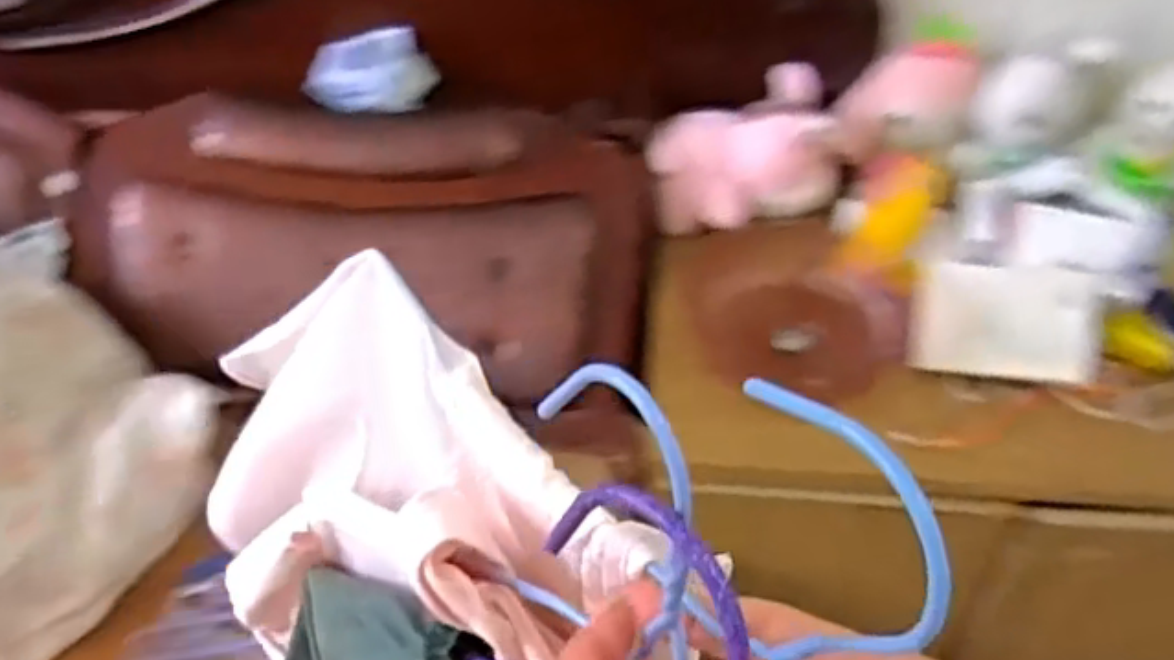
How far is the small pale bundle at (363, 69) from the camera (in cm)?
128.1
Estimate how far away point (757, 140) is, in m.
1.211
